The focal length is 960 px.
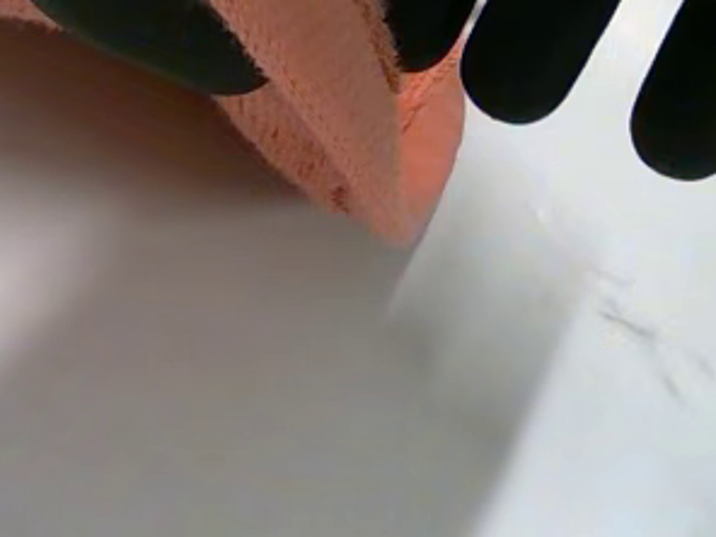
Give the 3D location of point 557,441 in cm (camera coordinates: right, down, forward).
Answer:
(4.4, 3.8, 21.5)

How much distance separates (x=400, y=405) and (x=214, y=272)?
4.7 centimetres

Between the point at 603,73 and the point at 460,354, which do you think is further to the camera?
the point at 603,73

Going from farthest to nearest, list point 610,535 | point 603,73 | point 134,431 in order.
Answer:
point 603,73 → point 610,535 → point 134,431

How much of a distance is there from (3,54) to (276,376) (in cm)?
9.9

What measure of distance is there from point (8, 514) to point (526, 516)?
98mm

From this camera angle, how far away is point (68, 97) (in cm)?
21.7

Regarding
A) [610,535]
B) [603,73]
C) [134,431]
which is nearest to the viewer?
[134,431]

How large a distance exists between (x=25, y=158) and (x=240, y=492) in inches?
3.25

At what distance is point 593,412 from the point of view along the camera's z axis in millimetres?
227

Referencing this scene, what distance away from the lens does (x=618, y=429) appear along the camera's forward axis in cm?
22.7

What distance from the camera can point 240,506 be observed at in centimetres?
16.7

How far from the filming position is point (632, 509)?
0.693 ft

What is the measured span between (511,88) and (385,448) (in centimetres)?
8.6

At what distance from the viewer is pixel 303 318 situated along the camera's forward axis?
20.4cm

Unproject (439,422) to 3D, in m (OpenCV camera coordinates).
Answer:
(0.017, 0.031, 0.202)

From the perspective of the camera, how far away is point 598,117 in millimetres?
351

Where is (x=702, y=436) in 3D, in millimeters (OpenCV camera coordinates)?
(86, 41, 240)

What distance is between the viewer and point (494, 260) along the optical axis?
25.3 cm

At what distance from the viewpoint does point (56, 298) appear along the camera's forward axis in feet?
0.584

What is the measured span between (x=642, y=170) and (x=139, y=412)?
0.736 ft
